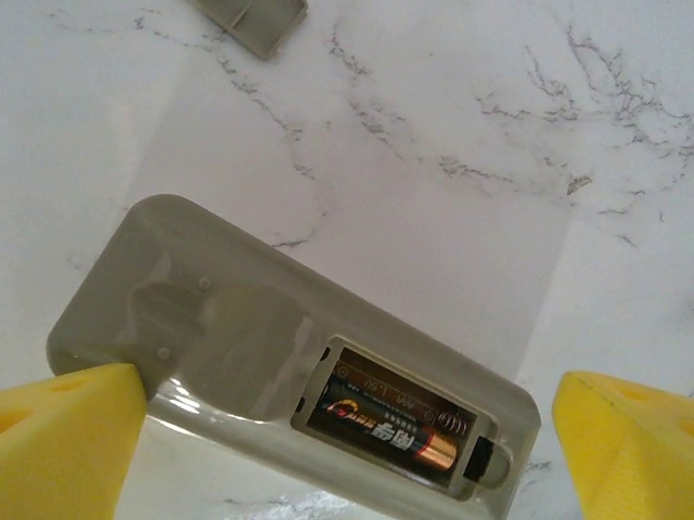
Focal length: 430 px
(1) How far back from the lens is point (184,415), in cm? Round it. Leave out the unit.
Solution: 9
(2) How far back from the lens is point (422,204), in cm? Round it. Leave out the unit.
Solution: 14
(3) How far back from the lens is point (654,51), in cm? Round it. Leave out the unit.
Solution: 18
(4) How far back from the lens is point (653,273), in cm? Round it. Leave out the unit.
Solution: 18
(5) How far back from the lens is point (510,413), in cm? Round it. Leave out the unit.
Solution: 12
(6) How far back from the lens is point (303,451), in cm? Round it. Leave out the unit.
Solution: 10
